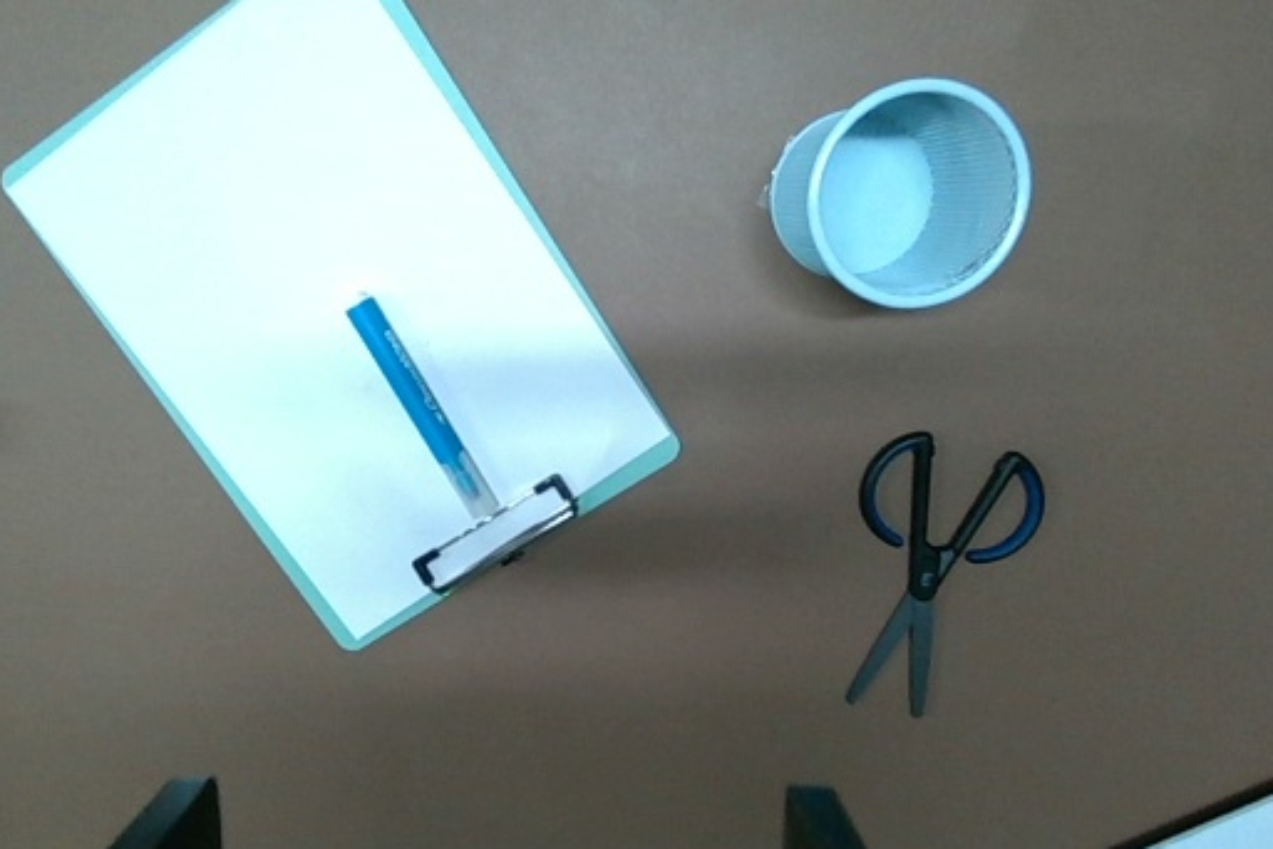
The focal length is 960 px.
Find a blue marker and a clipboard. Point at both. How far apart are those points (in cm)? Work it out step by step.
Blue marker: at (400, 371), depth ≈ 49.2 cm
Clipboard: at (296, 165), depth ≈ 48.1 cm
Offset in the image plane ≈ 11.5 cm
Depth offset = 49.2 - 48.1 = 1.1 cm
Distance = √(offset in the image plane² + depth offset²) = √(11.5² + 1.1²) = 11.6 cm
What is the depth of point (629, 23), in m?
0.464
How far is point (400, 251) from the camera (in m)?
0.490
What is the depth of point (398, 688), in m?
0.550
